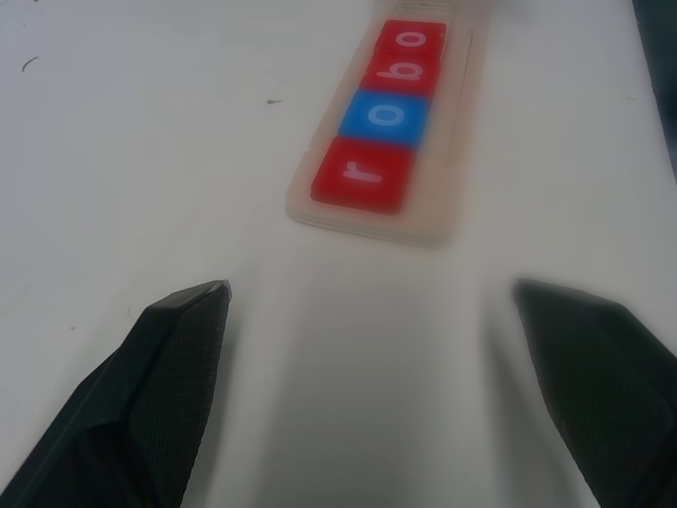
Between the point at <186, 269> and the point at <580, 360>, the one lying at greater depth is the point at <186, 269>.
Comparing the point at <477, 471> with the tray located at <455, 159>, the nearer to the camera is the point at <477, 471>.
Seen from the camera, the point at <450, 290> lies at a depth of 12.5 centimetres.
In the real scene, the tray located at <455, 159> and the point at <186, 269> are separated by 9.8 centimetres, point to point.
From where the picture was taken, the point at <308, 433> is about 10.3 centimetres away.
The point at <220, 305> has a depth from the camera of 10.0 centimetres.
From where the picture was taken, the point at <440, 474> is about 9.7 centimetres away.
